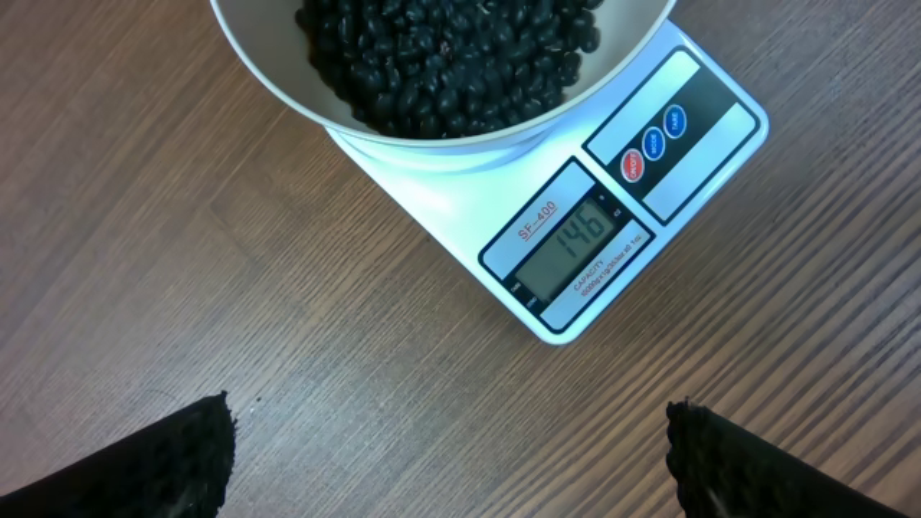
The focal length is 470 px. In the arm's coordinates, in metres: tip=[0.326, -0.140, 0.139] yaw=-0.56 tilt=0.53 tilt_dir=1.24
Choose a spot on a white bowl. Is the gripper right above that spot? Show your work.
White bowl: pixel (264, 33)
Going straight down, the gripper lands at: (498, 342)
Gap right in the image ≈ -0.085 m
Gap up in the image ≈ 0.125 m
Image right, in the arm's axes = (cos(yaw), sin(yaw)) = (cos(-0.56), sin(-0.56)) = (0.847, -0.531)
Image up, in the arm's axes = (-sin(yaw), cos(yaw)) = (0.531, 0.847)
Move = gap right · image right + gap up · image up = -0.085 · (0.847, -0.531) + 0.125 · (0.531, 0.847) = (-0.006, 0.151) m
Target = tip + move = (0.326, -0.140) + (-0.006, 0.151) = (0.320, 0.011) m
Distance to move = √((-0.006)² + 0.151²) = 0.151 m
Lined up (within 0.02 m)? 0.151 ≥ 0.02, so no
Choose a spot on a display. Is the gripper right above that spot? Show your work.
Display: pixel (577, 239)
Going straight down, the gripper lands at: (498, 342)
Gap right in the image ≈ 0.039 m
Gap up in the image ≈ 0.051 m
Image right, in the arm's axes = (cos(yaw), sin(yaw)) = (cos(-0.56), sin(-0.56)) = (0.847, -0.531)
Image up, in the arm's axes = (-sin(yaw), cos(yaw)) = (0.531, 0.847)
Move = gap right · image right + gap up · image up = 0.039 · (0.847, -0.531) + 0.051 · (0.531, 0.847) = (0.060, 0.022) m
Target = tip + move = (0.326, -0.140) + (0.060, 0.022) = (0.386, -0.118) m
Distance to move = √(0.060² + 0.022²) = 0.064 m
Lined up (within 0.02 m)? 0.064 ≥ 0.02, so no
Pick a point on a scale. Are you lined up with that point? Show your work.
Scale: pixel (554, 220)
Going straight down, the gripper lands at: (498, 342)
Gap right in the image ≈ 0.027 m
Gap up in the image ≈ 0.060 m
Image right, in the arm's axes = (cos(yaw), sin(yaw)) = (cos(-0.56), sin(-0.56)) = (0.847, -0.531)
Image up, in the arm's axes = (-sin(yaw), cos(yaw)) = (0.531, 0.847)
Move = gap right · image right + gap up · image up = 0.027 · (0.847, -0.531) + 0.060 · (0.531, 0.847) = (0.055, 0.036) m
Target = tip + move = (0.326, -0.140) + (0.055, 0.036) = (0.381, -0.104) m
Distance to move = √(0.055² + 0.036²) = 0.066 m
Lined up (within 0.02 m)? 0.066 ≥ 0.02, so no
